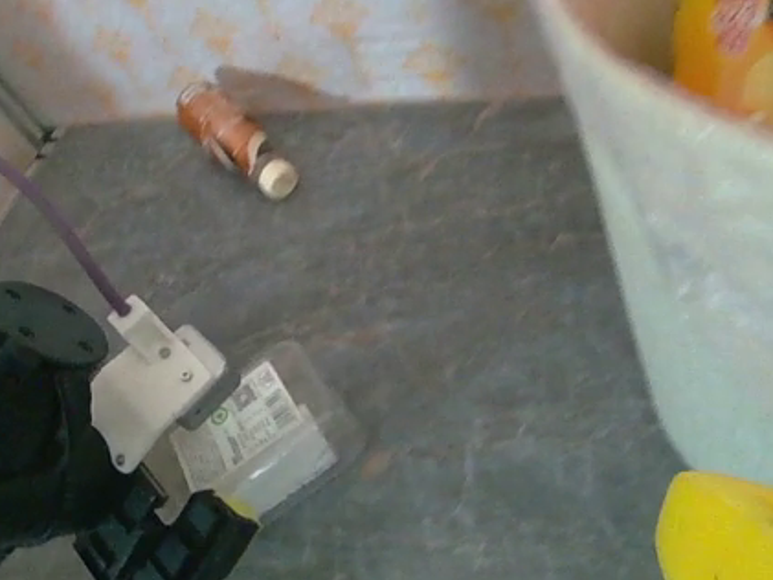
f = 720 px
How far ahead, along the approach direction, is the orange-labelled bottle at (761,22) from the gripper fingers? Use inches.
7.8 in

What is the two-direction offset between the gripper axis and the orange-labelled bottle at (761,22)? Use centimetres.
16.7 cm to the right, 2.9 cm up

